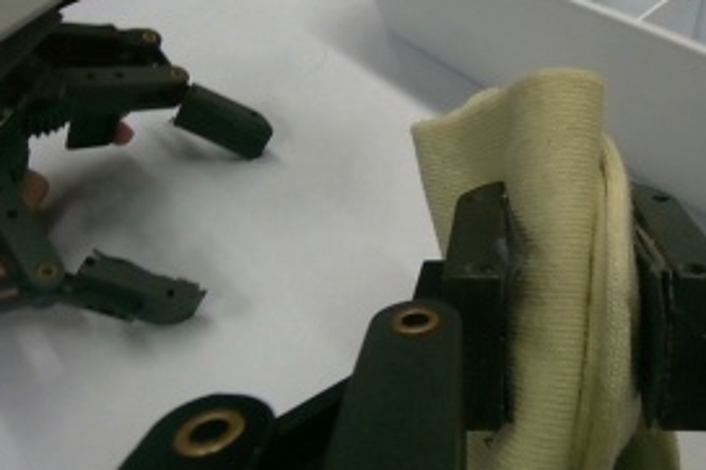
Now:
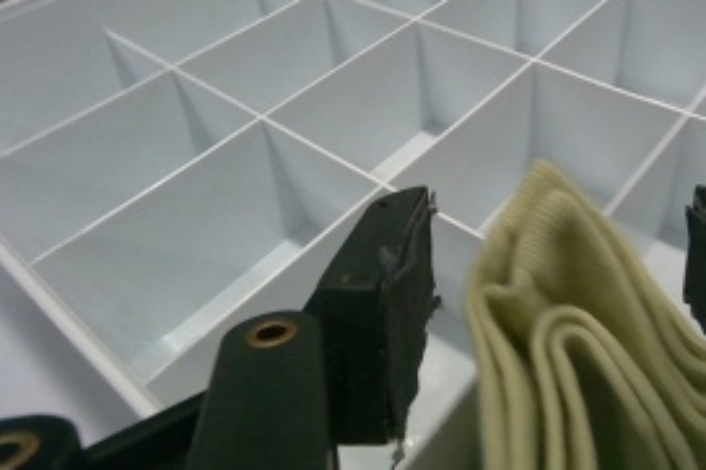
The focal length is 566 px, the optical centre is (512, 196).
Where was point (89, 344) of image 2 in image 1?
[593, 3]
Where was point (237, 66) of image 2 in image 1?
out of view
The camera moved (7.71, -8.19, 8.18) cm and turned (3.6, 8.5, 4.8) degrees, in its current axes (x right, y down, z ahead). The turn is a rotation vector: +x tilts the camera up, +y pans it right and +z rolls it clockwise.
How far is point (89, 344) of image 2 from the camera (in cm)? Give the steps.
In image 1: (593, 3)
Lens distortion: small
Without the rotation = (593, 3) rotated by (-3.6, -8.5, -4.8) degrees = (493, 41)
Shift in x = 493 - 89 = 404 px
Pixels from centre = 493 - 512 = -19 px
Depth = (focal length · move right - pixels from centre · move ahead) / shift = (566 · 7.71 - (-19) · 8.18) / 404 = (4363.86 - (-155.42)) / 404 = 4519.28 / 404 = 11.2 cm
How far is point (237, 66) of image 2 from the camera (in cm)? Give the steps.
In image 1: out of view, so can't triangulate
Depth by eye ≈ 24.7 cm
